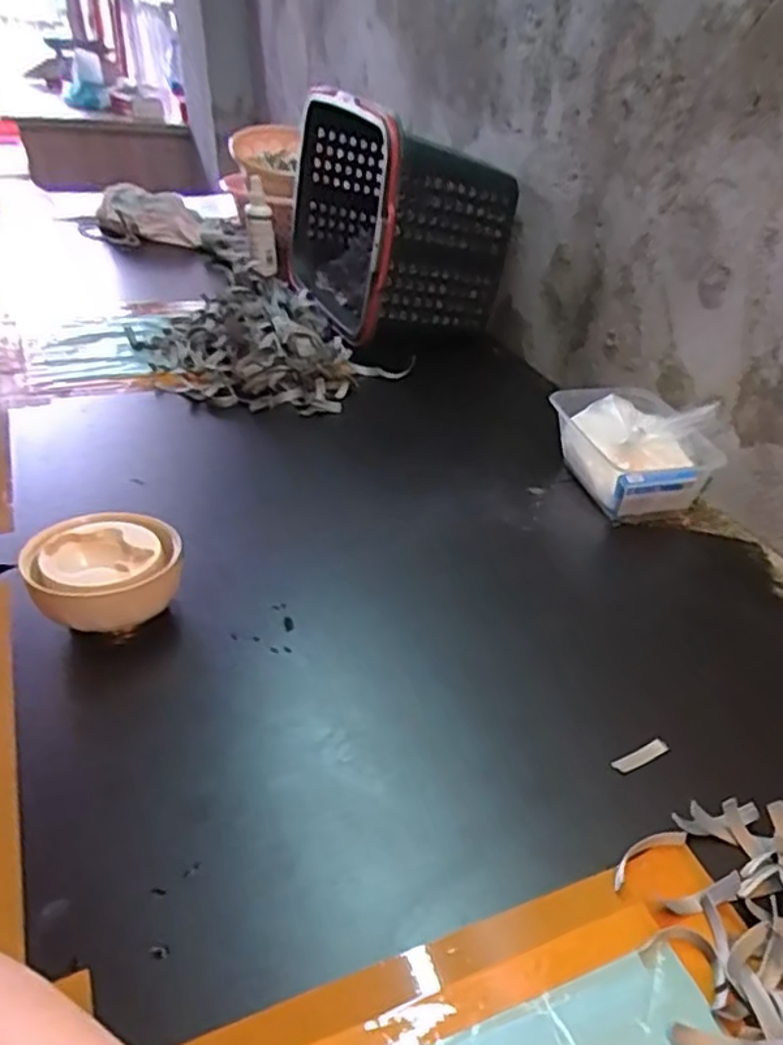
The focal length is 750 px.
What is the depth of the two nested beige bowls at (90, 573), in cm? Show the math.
Edges: (17, 570), (182, 570)
Real size ≈ 11.0 cm
Size in pixels = 182 − 17 = 165 px
Distance from the camera = focal length × real size ÷ size in pixels = 750 × 11.0 ÷ 165 = 50.0 cm
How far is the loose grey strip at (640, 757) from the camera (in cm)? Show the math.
Edges: (615, 771), (666, 744)
Real size ≈ 3.4 cm
Size in pixels = √((666 − 615)² + (771 − 744)²) = 58 px
Distance from the camera = focal length × real size ÷ size in pixels = 750 × 3.4 ÷ 58 = 44.0 cm
